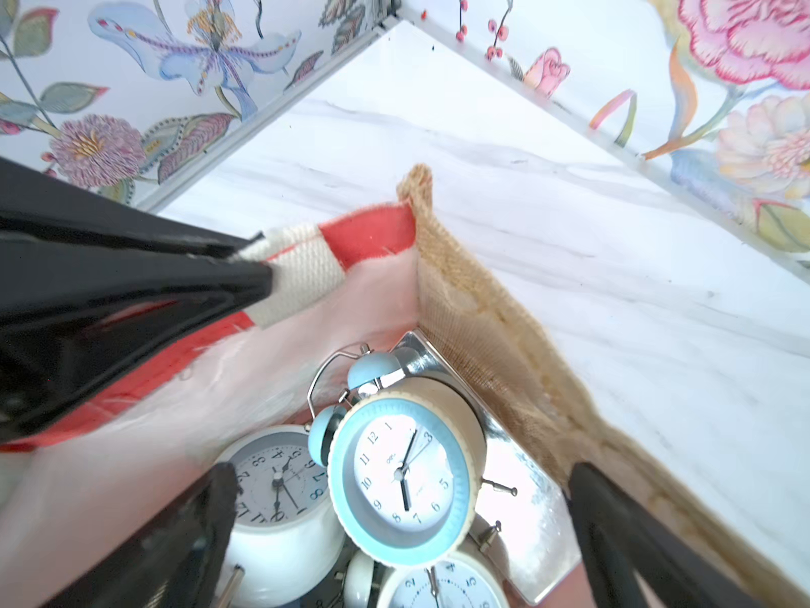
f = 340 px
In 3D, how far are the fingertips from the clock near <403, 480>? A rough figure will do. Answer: ~91 mm
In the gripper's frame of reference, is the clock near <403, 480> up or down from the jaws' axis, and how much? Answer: down by 73 mm
